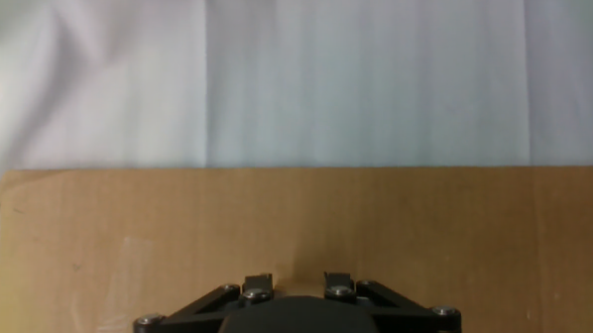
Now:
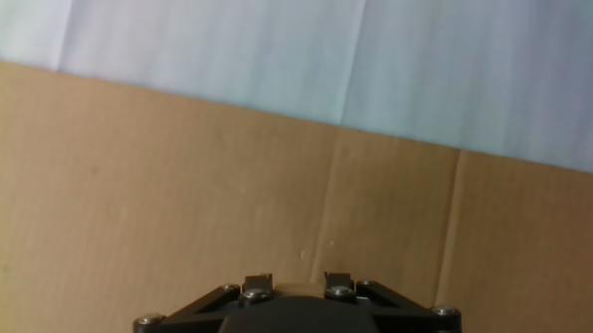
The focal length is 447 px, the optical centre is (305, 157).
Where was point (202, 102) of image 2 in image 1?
[375, 172]
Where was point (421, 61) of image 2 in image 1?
[592, 84]
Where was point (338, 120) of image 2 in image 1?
[522, 162]
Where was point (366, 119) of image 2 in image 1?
[550, 156]
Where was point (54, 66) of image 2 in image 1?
[200, 164]
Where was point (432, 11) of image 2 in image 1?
[589, 30]
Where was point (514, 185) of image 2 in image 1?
out of view
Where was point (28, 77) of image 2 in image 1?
[176, 182]
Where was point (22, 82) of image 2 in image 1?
[171, 189]
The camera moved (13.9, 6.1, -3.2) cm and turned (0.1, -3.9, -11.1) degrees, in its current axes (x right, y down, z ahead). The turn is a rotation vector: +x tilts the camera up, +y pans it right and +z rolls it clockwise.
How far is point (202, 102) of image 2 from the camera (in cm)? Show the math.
Same point in image 1: (375, 172)
Lens distortion: small
With the camera's turn undone = (375, 172) rotated by (-0.1, 3.9, 11.1) degrees = (402, 189)
Shift in x = 402 - 202 = 200 px
Pixels from centre = 402 - 305 = 97 px
Depth = (focal length * move right - pixels from centre * move ahead) / shift = (447 * 13.9 - 97 * (-3.2)) / 200 = (6213.3 - (-310.4)) / 200 = 6523.7 / 200 = 32.6 cm
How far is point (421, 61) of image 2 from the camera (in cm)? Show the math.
Same point in image 1: (592, 84)
Lens distortion: small
With the camera's turn undone = (592, 84) rotated by (-0.1, 3.9, 11.1) degrees = (646, 144)
Shift in x = 646 - 421 = 225 px
Pixels from centre = 646 - 305 = 341 px
Depth = (focal length * move right - pixels from centre * move ahead) / shift = (447 * 13.9 - 341 * (-3.2)) / 225 = (6213.3 - (-1091.2)) / 225 = 7304.5 / 225 = 32.5 cm
